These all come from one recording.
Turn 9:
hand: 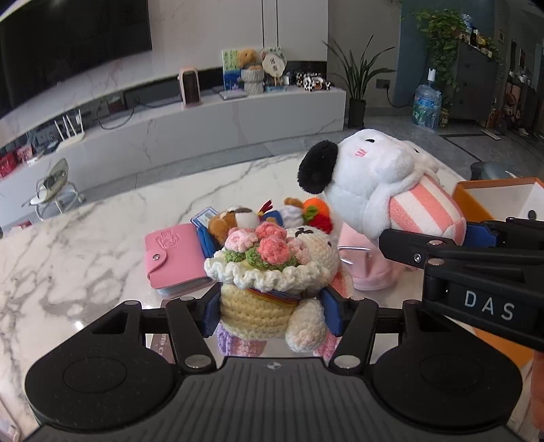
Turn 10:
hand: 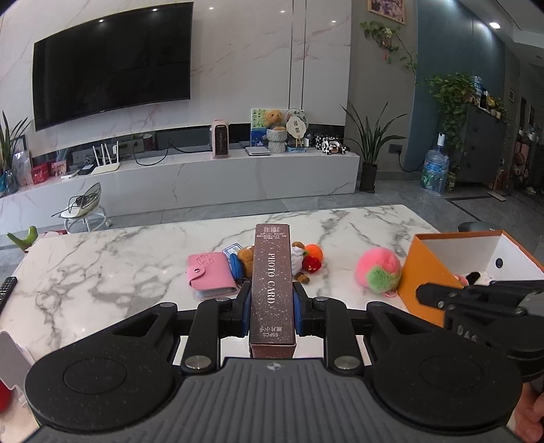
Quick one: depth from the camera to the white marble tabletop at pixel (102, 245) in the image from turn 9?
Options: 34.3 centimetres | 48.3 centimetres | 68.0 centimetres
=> 34.3 centimetres
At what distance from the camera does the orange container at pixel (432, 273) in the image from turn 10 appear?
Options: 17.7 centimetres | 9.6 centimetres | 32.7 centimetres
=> 32.7 centimetres
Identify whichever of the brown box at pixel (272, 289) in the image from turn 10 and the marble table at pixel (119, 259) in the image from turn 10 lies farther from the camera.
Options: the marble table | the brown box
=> the marble table
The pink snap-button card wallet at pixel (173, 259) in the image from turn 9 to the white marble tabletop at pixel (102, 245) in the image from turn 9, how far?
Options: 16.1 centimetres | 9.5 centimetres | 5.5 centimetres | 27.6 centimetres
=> 16.1 centimetres
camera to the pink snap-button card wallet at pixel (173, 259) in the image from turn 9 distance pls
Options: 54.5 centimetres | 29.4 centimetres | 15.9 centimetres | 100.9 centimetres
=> 29.4 centimetres
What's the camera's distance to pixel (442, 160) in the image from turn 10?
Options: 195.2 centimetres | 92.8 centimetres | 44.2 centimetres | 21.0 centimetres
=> 195.2 centimetres
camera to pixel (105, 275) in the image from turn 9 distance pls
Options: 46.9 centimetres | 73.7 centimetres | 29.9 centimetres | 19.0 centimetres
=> 29.9 centimetres
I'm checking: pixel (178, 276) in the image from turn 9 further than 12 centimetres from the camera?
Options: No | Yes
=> Yes
